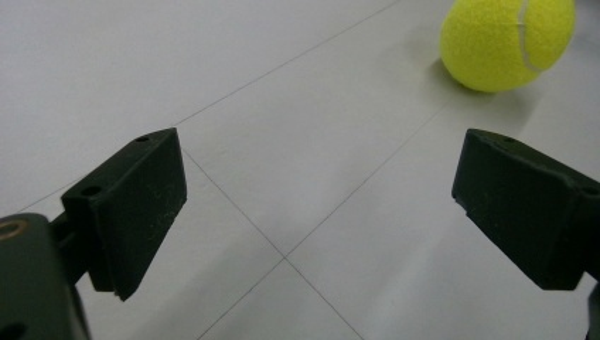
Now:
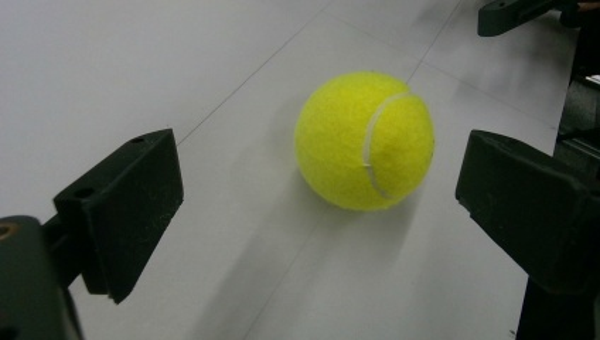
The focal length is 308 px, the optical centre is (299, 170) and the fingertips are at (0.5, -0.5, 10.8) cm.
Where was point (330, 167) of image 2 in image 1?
[484, 29]
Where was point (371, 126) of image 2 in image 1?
out of view
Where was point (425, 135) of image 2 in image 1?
[571, 12]
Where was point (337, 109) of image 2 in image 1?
out of view
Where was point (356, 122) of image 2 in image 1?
out of view
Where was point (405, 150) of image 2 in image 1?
[555, 15]
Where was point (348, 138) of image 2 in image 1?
[507, 2]
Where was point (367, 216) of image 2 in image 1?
[493, 101]
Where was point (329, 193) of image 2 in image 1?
[473, 58]
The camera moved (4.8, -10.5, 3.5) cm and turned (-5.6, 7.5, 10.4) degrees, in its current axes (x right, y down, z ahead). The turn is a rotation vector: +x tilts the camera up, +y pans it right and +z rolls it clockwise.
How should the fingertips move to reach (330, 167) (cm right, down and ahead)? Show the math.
Match in image 1: (484, 29)
Lens distortion: small
Without the rotation = (484, 29) rotated by (5.6, -7.5, -10.4) degrees = (411, -27)
Disparity in y = -27 - 167 = -194 px
Pixels from centre = -27 - 170 = -197 px
Depth = (focal length * move down - pixels from centre * move ahead) / disparity = (308 * (-10.5) - (-197) * 3.5) / (-194) = (-3234 - (-689.5)) / (-194) = -2544.5 / (-194) = 13.1 cm
Right of the camera = (x - centre x) * depth / focal length = (330 - 299) * 13.1 / 308 = 1.3 cm
Down from the camera = (y - centre y) * depth / focal length = (167 - 170) * 13.1 / 308 = -0.1 cm
From the fingertips = (right, down, depth) - fingertips = (1.3, -0.1, 13.1) - (0.5, -0.5, 10.8) = (0.8, 0.4, 2.3) cm
Would the fingertips close on that exact spot? no
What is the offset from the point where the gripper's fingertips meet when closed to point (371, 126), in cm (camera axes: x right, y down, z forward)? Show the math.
Match in image 1: out of view, so can't triangulate
Estimated depth ~ 12.2 cm
Right of the camera = (x - centre x) * depth / focal length = (371 - 299) * 12.2 / 308 = 2.9 cm
Down from the camera = (y - centre y) * depth / focal length = (126 - 170) * 12.2 / 308 = -1.7 cm
From the fingertips = (right, down, depth) - fingertips = (2.9, -1.7, 12.2) - (0.5, -0.5, 10.8) = (2.4, -1.2, 1.4) cm
Would the fingertips close on that exact spot? no
